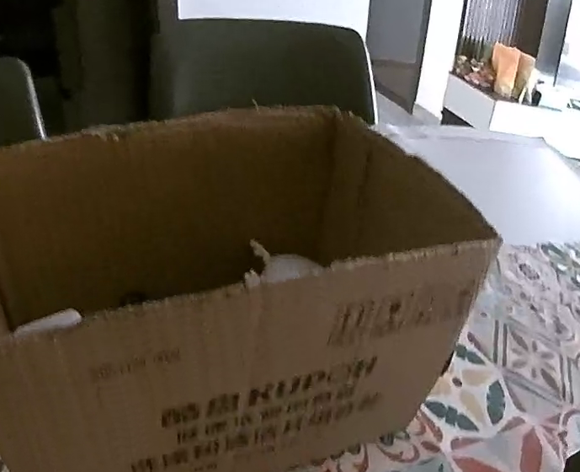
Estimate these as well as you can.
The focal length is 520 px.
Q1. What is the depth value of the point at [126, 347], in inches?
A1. 6.3

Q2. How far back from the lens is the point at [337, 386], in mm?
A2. 233

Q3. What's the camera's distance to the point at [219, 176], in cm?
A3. 31.2

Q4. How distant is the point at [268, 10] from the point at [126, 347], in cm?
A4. 145.7

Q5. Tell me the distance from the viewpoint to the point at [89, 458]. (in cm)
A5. 18.7

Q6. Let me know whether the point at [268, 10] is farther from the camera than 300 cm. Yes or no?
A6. No.

